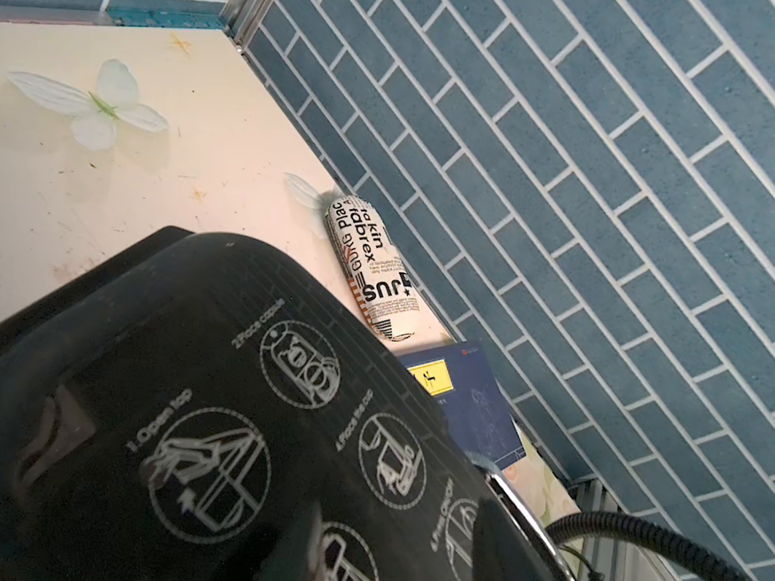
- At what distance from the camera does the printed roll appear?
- ~20 in
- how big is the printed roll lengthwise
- ~6 in
